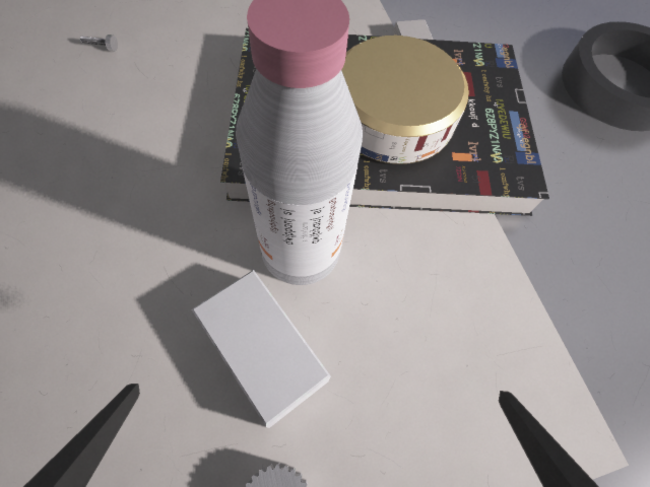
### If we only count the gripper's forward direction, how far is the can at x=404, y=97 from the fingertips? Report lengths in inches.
6.6

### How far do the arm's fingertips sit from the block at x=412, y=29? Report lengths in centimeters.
32.4

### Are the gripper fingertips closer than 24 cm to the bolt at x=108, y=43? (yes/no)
No

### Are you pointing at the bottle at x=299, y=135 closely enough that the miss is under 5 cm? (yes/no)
No

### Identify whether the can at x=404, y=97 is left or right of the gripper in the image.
right

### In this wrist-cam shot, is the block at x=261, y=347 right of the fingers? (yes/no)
No

